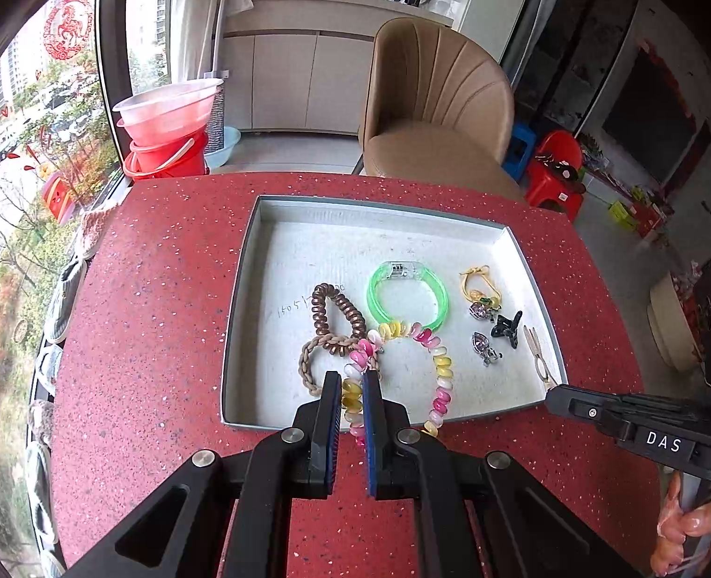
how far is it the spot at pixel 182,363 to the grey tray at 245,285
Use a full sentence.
Taking depth into account, the spot at pixel 182,363 and the grey tray at 245,285 are 83 millimetres apart.
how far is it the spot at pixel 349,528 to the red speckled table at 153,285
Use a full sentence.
Taking depth into account, the spot at pixel 349,528 and the red speckled table at 153,285 are 265 millimetres apart.
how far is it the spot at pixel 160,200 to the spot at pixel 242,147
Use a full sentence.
Taking depth into account, the spot at pixel 160,200 and the spot at pixel 242,147 are 1260 millimetres apart.
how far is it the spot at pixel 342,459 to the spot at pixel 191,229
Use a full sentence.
Taking depth into account, the spot at pixel 342,459 and the spot at pixel 191,229 are 266 millimetres apart.
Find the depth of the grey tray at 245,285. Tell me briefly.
The grey tray at 245,285 sits 224 millimetres from the camera.
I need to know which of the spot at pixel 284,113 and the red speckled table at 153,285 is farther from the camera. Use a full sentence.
Comparing how far the spot at pixel 284,113 and the red speckled table at 153,285 are from the camera, the farther is the spot at pixel 284,113.
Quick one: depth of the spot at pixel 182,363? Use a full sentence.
In this image, the depth of the spot at pixel 182,363 is roughly 194 millimetres.
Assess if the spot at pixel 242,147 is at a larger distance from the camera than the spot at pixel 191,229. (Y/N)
Y
